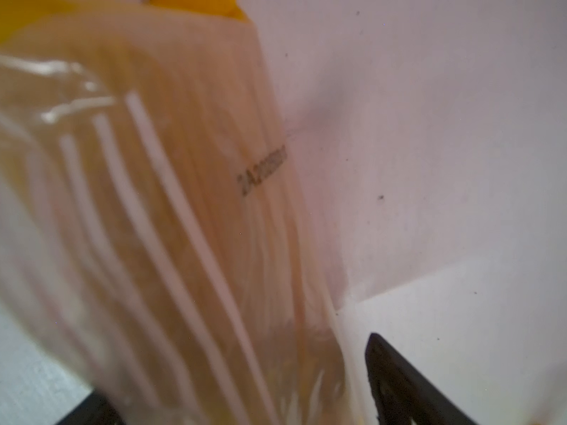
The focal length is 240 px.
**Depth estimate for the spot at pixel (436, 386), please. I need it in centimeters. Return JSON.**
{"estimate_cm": 14.6}

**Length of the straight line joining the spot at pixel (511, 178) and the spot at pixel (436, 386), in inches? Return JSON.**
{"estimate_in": 4.4}

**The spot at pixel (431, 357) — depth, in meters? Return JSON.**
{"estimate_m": 0.138}

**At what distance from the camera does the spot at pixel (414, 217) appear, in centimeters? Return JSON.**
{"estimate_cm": 11.0}

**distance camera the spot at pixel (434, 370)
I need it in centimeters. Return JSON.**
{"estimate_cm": 14.2}

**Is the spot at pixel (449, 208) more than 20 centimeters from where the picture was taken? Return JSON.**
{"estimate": false}

